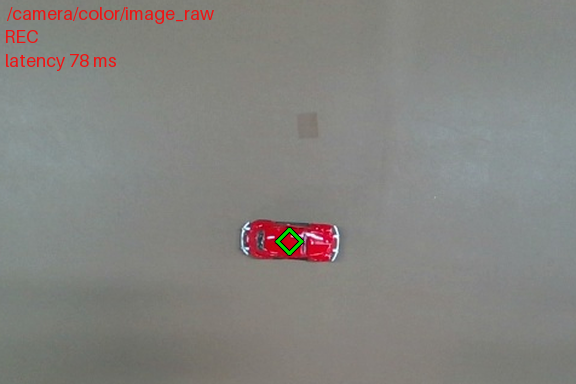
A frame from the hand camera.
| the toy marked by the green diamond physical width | 4 cm. |
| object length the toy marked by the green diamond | 12 cm. |
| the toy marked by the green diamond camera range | 56 cm. |
